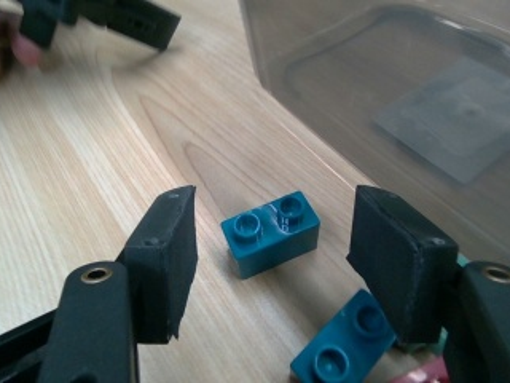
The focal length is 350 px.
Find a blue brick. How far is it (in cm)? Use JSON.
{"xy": [271, 233], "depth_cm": 11.6}
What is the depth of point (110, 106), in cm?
19.5
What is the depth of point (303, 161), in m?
0.157
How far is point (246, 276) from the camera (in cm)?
12.7
